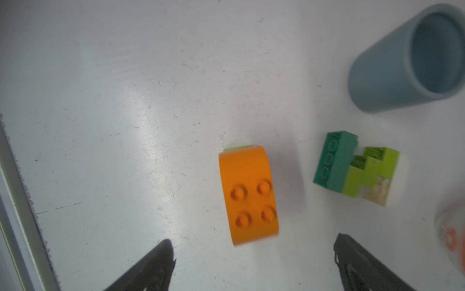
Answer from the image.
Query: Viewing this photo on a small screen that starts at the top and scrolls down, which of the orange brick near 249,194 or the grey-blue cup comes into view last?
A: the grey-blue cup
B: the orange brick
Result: B
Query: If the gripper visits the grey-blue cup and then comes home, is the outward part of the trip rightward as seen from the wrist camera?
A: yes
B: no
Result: A
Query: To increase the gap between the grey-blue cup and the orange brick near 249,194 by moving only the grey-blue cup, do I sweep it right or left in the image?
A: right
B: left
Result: A
